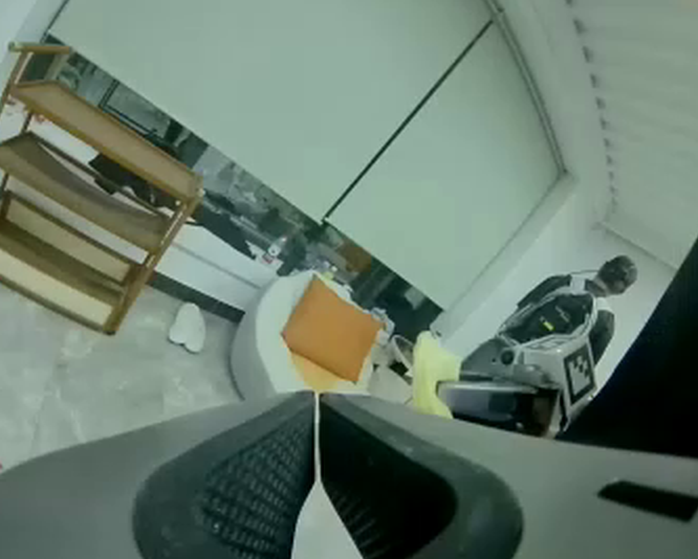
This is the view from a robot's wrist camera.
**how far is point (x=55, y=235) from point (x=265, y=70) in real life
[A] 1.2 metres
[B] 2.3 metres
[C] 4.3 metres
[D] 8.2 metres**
A

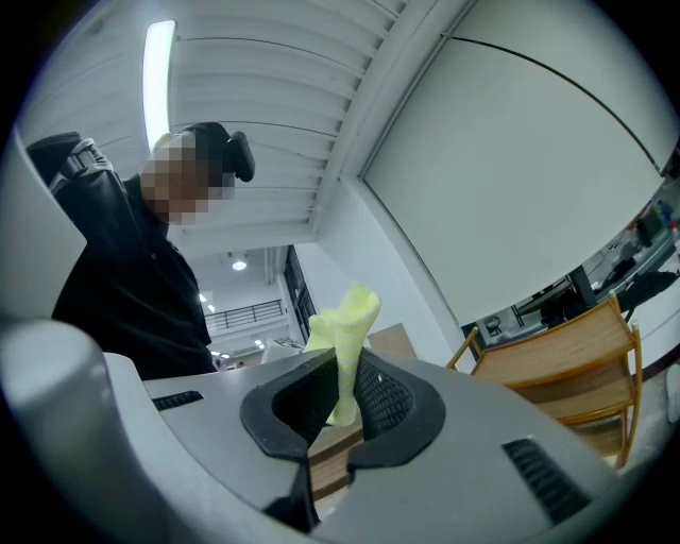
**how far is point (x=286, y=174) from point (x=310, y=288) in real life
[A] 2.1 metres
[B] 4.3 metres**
A

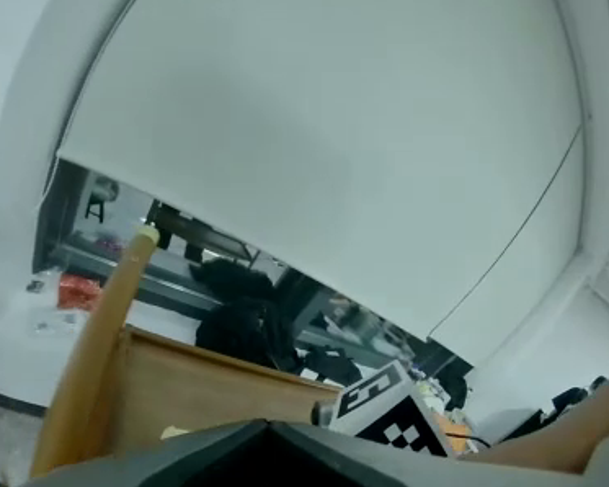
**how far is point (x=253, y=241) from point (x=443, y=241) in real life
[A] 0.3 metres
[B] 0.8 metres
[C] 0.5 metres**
B

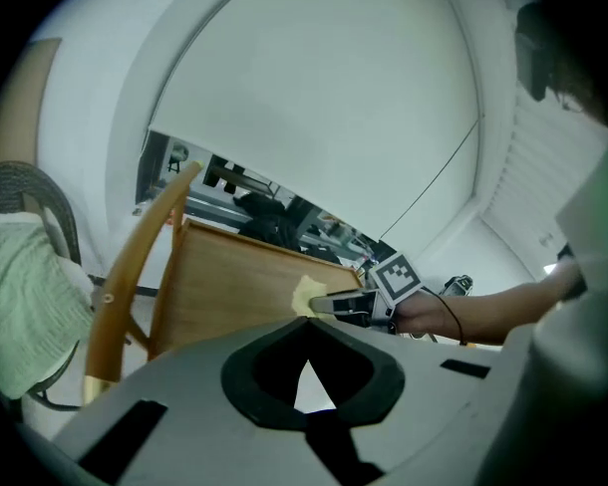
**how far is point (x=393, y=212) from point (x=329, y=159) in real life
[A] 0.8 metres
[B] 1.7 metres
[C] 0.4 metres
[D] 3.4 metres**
A

